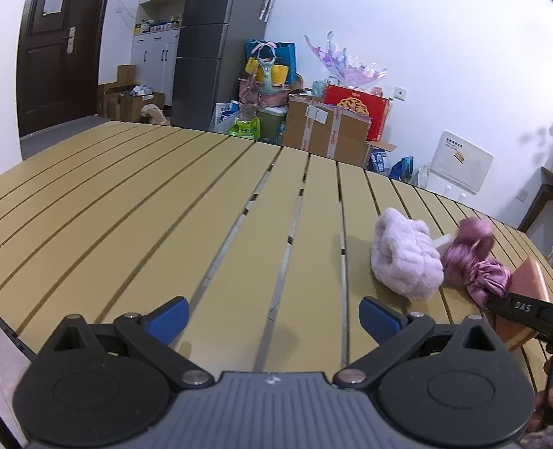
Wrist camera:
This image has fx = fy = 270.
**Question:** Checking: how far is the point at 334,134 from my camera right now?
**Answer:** 1.44 m.

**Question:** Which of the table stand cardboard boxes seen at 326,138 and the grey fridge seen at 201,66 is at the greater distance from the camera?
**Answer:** The grey fridge.

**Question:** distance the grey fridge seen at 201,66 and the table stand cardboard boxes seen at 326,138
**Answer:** 1.20 m.

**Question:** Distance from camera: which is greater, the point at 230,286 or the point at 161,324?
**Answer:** The point at 230,286.

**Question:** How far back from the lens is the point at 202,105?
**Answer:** 1.94 m.

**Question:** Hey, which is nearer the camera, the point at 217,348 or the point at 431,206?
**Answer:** The point at 217,348.

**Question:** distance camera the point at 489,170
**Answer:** 1.47 m.

